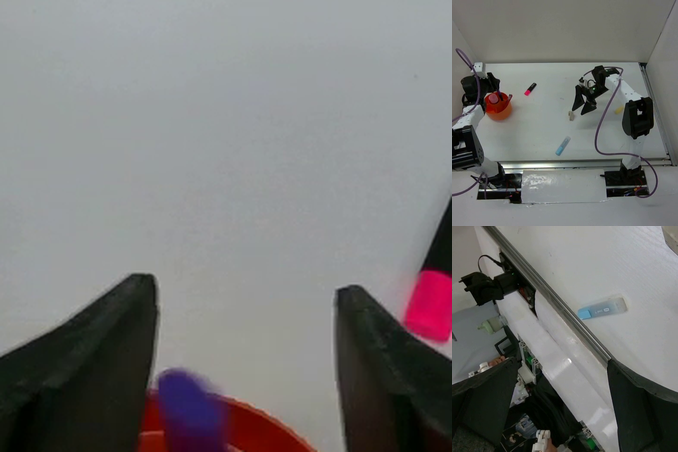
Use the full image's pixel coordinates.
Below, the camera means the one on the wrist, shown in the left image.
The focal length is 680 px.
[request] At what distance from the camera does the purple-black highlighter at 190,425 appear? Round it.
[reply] 21 centimetres, roughly.
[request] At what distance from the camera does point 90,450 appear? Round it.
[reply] 10 centimetres, roughly.
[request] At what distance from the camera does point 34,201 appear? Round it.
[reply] 37 centimetres, roughly.
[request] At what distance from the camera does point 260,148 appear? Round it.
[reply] 40 centimetres, roughly.
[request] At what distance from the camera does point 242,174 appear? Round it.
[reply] 39 centimetres, roughly.
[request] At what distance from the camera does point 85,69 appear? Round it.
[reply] 41 centimetres, roughly.
